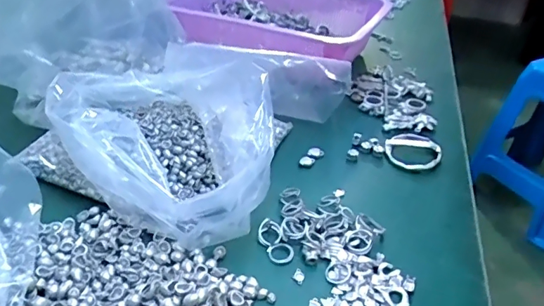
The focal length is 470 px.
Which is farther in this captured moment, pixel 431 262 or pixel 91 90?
pixel 91 90

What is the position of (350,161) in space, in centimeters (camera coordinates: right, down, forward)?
(8.3, 0.9, 50.0)

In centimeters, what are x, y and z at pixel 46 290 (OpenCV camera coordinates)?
(-15.7, 9.6, 32.6)

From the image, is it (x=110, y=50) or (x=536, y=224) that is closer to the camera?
(x=110, y=50)

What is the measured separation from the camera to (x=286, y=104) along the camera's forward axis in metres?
0.532

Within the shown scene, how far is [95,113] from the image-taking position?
440 millimetres

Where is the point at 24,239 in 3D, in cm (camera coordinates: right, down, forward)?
(-19.5, 6.8, 37.1)

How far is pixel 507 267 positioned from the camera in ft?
4.119

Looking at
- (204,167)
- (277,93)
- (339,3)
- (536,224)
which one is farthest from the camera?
(536,224)

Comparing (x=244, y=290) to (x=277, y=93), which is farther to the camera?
(x=277, y=93)

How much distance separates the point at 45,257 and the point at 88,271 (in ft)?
0.110

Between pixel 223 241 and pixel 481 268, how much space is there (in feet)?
0.703

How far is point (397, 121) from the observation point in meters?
0.544

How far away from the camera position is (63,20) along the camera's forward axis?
1.868 feet

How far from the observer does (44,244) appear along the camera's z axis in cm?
36.8

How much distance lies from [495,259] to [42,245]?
1.211 meters

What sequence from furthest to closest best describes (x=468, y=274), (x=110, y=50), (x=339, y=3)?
(x=339, y=3) > (x=110, y=50) > (x=468, y=274)

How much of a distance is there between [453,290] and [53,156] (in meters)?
0.374

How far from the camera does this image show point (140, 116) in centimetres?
47.8

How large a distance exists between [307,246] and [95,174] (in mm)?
184

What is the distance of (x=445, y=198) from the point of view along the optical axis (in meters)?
0.446

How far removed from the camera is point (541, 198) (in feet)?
4.066

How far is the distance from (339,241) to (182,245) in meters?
0.131
